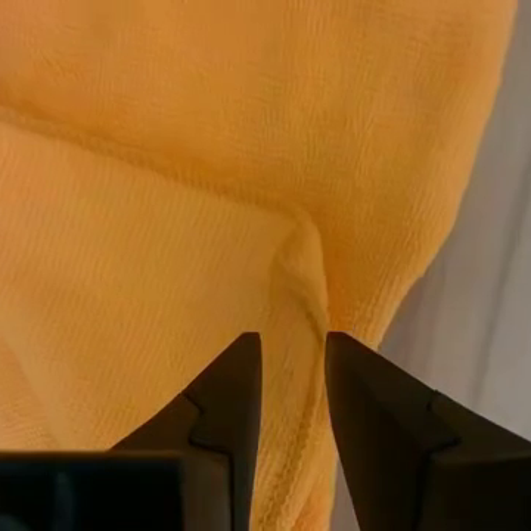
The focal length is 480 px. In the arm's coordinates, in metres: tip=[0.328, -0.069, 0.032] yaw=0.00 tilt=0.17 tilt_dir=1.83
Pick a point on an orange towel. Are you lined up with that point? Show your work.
Orange towel: pixel (300, 280)
Spot straight below the gripper: (297, 314)
Gap right in the image ≈ 0.000 m
Gap up in the image ≈ 0.010 m
Image right, in the arm's axes = (cos(yaw), sin(yaw)) = (cos(0.00), sin(0.00)) = (1.000, 0.000)
Image up, in the arm's axes = (-sin(yaw), cos(yaw)) = (0.000, 1.000)
Move = gap right · image right + gap up · image up = 0.000 · (1.000, 0.000) + 0.010 · (0.000, 1.000) = (0.000, 0.010) m
Goal = tip + move = (0.328, -0.069) + (0.000, 0.010) = (0.328, -0.059) m
Distance to move = √(0.000² + 0.010²) = 0.010 m
Lined up (within 0.02 m)? 0.010 < 0.02, so yes
